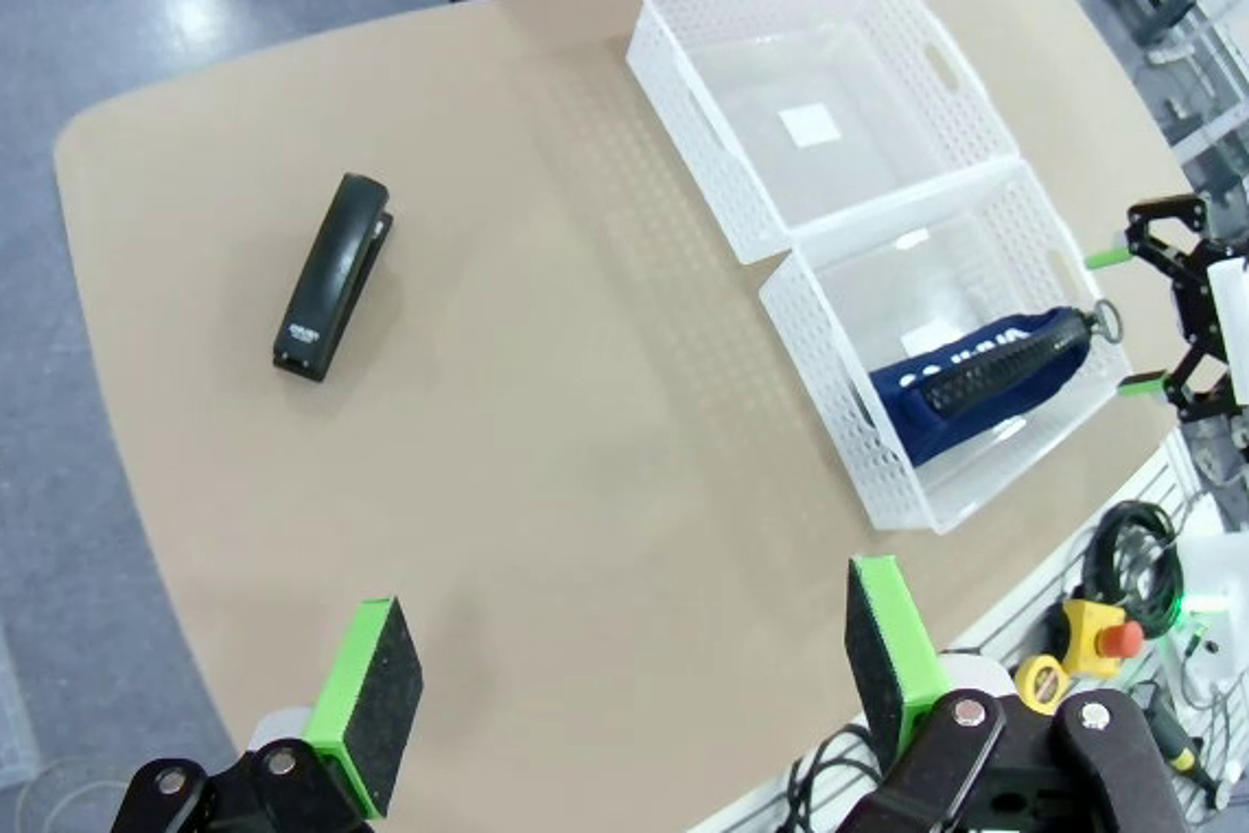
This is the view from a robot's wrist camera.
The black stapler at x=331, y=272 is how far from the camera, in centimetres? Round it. It's 43 centimetres away.
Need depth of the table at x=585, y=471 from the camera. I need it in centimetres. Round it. Somewhere near 49 centimetres.
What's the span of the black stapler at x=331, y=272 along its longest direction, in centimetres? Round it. 12 centimetres or so.
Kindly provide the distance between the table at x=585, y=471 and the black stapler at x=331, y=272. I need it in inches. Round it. It's about 8 inches.
